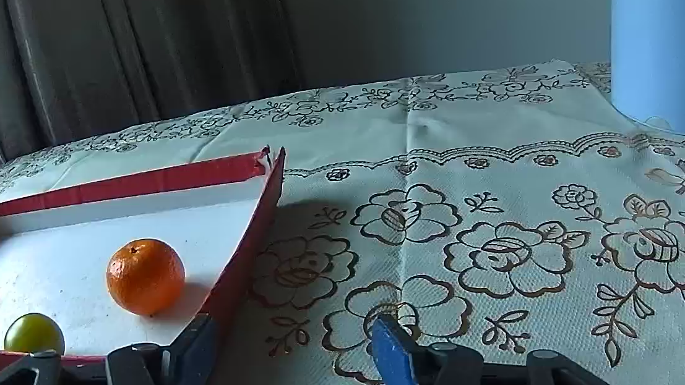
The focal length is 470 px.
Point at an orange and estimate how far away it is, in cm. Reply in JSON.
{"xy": [145, 275], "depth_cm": 23.1}
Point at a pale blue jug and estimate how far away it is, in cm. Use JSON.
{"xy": [668, 43], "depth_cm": 26.6}
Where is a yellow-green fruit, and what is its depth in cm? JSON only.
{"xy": [32, 333], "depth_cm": 20.4}
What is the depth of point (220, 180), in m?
0.34
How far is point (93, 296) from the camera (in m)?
0.27
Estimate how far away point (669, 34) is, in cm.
26.2
